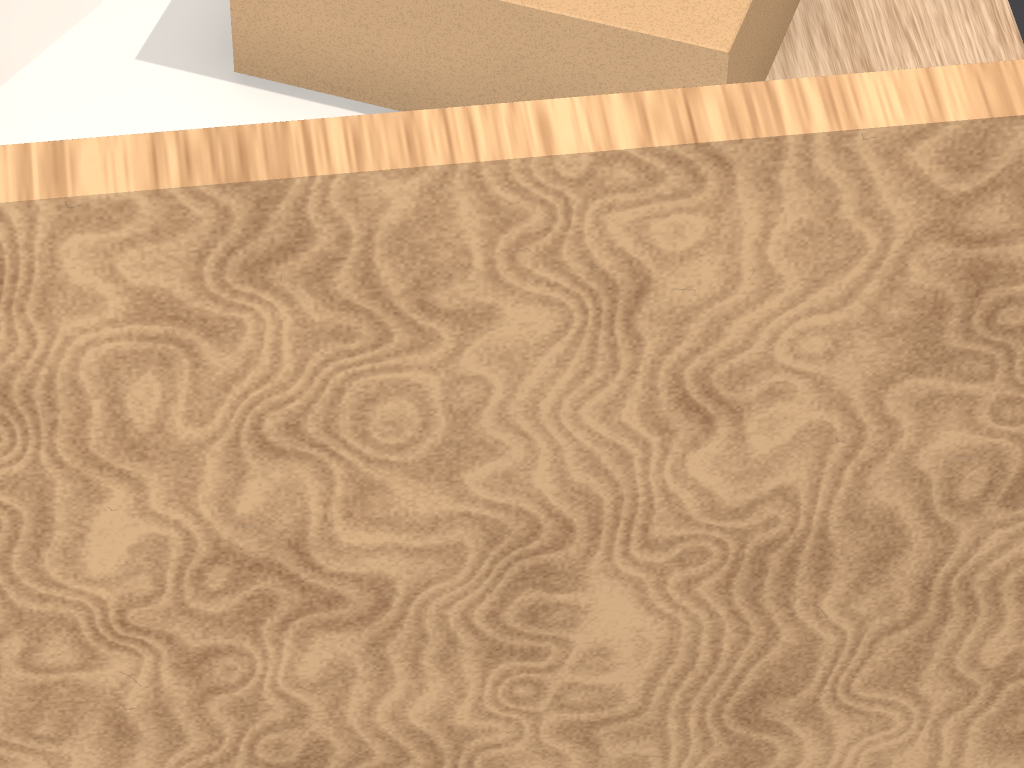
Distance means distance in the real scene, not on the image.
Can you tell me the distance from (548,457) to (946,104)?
0.476 feet

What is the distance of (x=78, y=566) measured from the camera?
3.033 feet

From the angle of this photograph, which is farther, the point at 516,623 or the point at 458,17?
the point at 458,17

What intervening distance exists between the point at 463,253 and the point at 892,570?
0.599 feet

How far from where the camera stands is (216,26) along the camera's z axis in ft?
5.201

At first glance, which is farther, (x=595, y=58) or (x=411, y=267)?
(x=595, y=58)

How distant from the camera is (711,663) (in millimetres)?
991

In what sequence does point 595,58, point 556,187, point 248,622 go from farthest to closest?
1. point 595,58
2. point 248,622
3. point 556,187

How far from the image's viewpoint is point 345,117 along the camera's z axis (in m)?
0.848

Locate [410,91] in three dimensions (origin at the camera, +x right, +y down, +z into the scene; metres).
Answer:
(-0.044, -0.128, 1.536)

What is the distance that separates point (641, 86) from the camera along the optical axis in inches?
58.61

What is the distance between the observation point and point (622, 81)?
1490mm

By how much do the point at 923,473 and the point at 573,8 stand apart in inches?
22.42

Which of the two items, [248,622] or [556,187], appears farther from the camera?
[248,622]

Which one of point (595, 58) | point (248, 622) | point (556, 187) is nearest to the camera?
point (556, 187)

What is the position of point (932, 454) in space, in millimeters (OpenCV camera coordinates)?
(113, 19, 938)

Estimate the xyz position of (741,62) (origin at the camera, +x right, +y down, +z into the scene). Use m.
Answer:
(0.098, -0.137, 1.493)

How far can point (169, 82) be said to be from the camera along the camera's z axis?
155.9 cm

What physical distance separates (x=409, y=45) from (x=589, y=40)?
85 millimetres

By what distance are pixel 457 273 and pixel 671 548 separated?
12.7 cm

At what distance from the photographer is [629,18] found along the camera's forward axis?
4.830 feet

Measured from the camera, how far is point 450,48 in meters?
1.510

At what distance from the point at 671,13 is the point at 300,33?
6.69 inches
